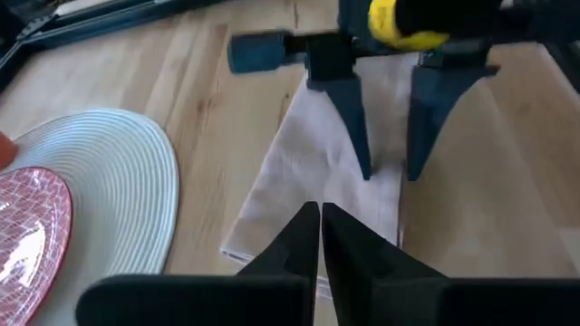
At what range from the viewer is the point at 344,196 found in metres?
0.221

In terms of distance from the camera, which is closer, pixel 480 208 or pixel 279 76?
pixel 480 208

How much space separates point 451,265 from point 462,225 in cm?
2.9

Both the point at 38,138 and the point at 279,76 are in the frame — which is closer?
the point at 279,76

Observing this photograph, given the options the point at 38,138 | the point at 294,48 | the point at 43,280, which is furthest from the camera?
the point at 38,138

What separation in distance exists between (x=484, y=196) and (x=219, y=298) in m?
0.218

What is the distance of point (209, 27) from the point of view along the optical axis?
427mm

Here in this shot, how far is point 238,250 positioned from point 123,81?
32.0 cm

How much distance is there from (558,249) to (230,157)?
9.78 inches

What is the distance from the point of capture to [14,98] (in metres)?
0.461

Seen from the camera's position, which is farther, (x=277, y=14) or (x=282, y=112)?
(x=277, y=14)

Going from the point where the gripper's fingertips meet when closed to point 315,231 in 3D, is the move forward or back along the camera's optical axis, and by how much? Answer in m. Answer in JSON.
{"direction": "back", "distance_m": 0.029}

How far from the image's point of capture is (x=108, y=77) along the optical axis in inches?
16.58

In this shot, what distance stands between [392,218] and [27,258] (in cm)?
31.5

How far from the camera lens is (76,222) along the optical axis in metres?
0.279

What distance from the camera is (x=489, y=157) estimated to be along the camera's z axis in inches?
8.47

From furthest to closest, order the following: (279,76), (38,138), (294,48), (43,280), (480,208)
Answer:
(38,138) → (279,76) → (43,280) → (480,208) → (294,48)

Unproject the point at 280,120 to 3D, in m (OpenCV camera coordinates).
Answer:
(-0.012, -0.044, 0.287)

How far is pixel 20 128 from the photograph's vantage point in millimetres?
407

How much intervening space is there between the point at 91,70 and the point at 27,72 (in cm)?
16.0

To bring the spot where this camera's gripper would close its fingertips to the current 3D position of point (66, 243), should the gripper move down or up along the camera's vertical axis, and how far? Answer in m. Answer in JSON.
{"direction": "down", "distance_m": 0.047}

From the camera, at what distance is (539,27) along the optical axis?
0.140m

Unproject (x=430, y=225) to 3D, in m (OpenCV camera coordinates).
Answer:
(0.094, 0.041, 0.200)

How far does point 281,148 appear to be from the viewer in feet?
0.856

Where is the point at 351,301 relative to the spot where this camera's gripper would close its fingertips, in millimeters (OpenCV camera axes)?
(4, 14, -38)

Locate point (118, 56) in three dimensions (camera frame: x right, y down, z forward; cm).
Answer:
(-26.9, -16.9, 44.9)

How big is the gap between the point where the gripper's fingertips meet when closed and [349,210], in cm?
11.0
